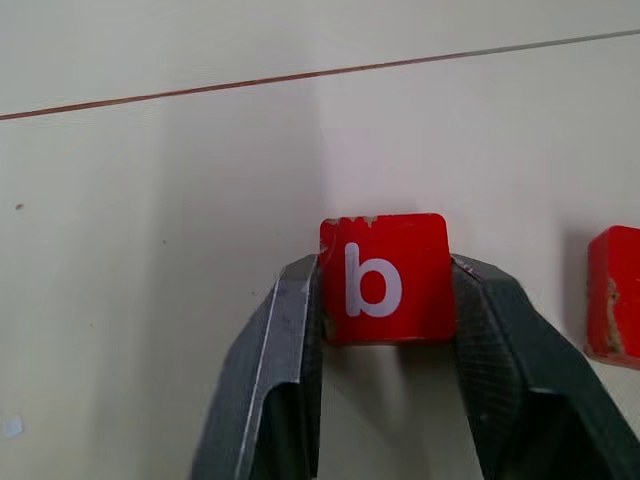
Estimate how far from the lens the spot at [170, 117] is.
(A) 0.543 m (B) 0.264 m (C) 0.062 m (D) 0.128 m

D

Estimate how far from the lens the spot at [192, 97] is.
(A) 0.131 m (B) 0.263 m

A

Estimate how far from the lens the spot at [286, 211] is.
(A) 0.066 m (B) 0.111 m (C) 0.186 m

B

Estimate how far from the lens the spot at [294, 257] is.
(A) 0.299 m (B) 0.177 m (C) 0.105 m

C

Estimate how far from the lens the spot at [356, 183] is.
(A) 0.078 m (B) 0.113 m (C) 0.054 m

B

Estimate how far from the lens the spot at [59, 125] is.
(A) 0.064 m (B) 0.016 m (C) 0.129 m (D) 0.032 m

C

